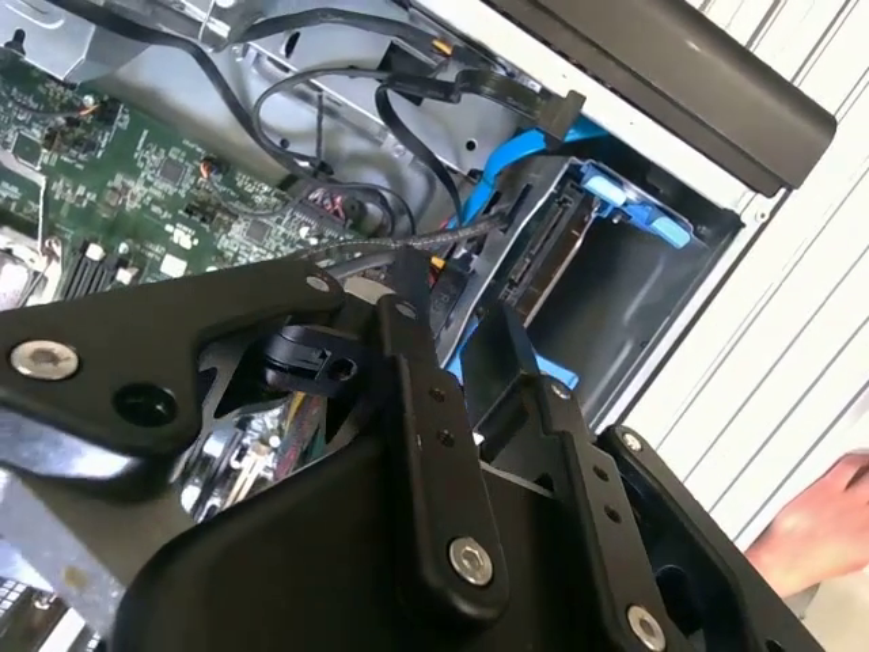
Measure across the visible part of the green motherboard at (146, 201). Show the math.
Physical size: about 8.0 cm
Edge pixels: (122, 256), (177, 133)
Size in pixels = sqrt((177 - 122)^2 + (256 - 133)^2) = 135 px
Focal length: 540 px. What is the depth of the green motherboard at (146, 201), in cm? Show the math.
Depth = focal length * physical size / size in pixels = 540 * 8.0 / 135 = 32.0 cm
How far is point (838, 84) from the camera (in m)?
0.335
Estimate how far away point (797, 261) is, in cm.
37.2
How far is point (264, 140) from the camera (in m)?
0.319
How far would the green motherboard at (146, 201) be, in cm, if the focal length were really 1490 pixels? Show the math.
Depth = focal length * physical size / size in pixels = 1490 * 8.0 / 135 = 88.3 cm
